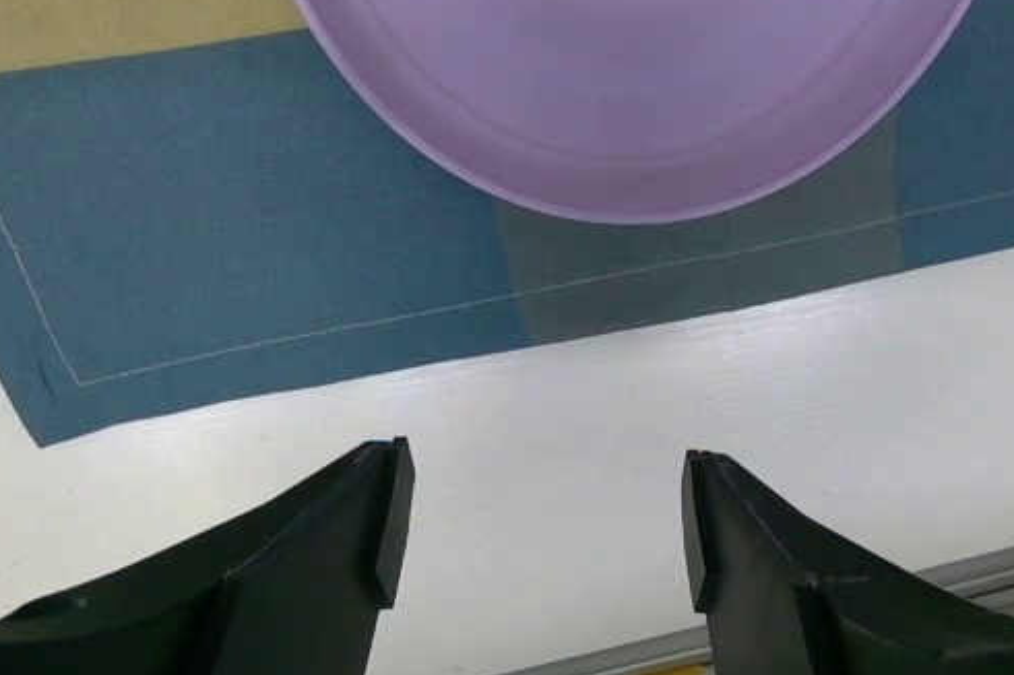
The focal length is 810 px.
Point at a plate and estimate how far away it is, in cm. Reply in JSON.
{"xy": [608, 46], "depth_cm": 23.7}
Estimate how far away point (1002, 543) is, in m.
0.383
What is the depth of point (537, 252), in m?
0.263
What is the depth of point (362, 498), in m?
0.129
